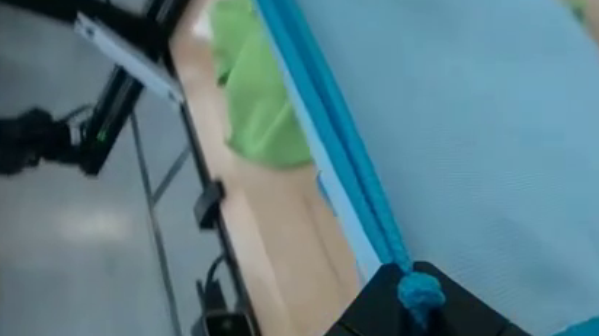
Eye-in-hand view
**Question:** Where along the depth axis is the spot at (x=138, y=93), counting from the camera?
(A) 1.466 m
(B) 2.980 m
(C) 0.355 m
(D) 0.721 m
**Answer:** (D)

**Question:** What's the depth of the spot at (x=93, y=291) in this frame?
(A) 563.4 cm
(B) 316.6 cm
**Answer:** (B)

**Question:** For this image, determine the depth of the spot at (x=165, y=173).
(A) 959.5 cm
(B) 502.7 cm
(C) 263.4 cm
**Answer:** (C)

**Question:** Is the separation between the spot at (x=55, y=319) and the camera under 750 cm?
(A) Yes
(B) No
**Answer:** (A)

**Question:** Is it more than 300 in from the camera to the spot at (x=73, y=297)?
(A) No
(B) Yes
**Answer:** (A)

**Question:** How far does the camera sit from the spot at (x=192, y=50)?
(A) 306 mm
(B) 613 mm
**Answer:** (B)

